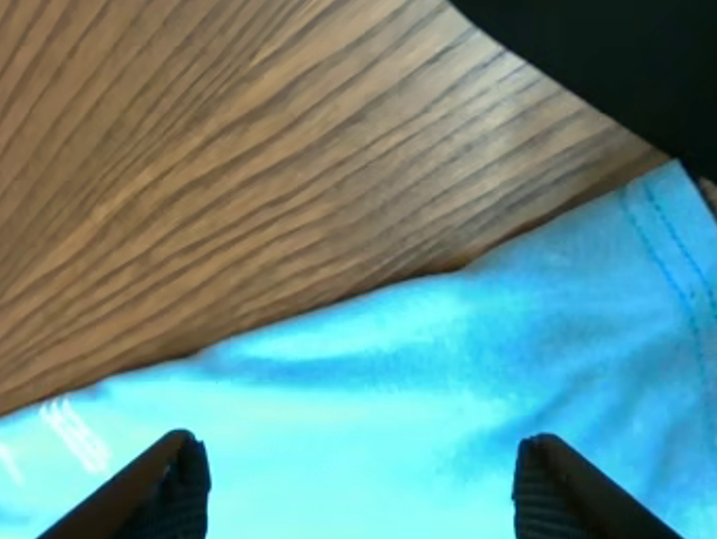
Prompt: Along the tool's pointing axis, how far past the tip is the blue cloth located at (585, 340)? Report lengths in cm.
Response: 8.4 cm

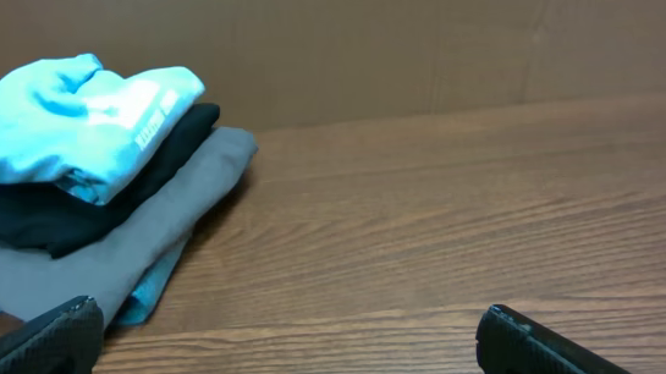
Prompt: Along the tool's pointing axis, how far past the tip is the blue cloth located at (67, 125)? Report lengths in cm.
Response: 23.9 cm

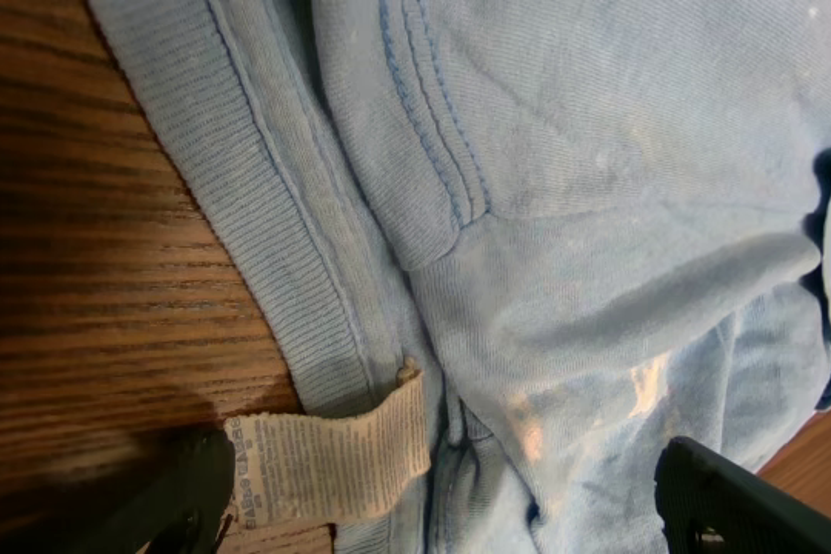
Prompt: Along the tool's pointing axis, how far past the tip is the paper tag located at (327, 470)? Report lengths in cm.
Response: 0.8 cm

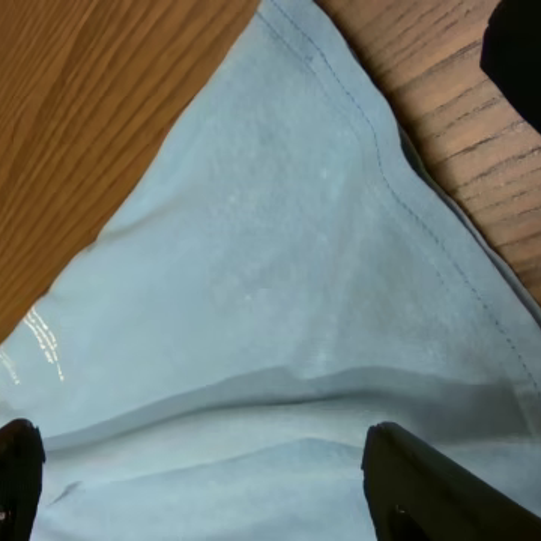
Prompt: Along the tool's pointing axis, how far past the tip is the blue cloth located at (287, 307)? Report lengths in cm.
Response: 10.9 cm

